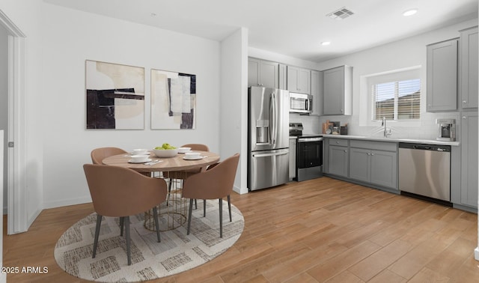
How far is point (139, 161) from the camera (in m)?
2.248
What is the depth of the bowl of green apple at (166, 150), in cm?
260.0
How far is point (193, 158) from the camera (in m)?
2.502
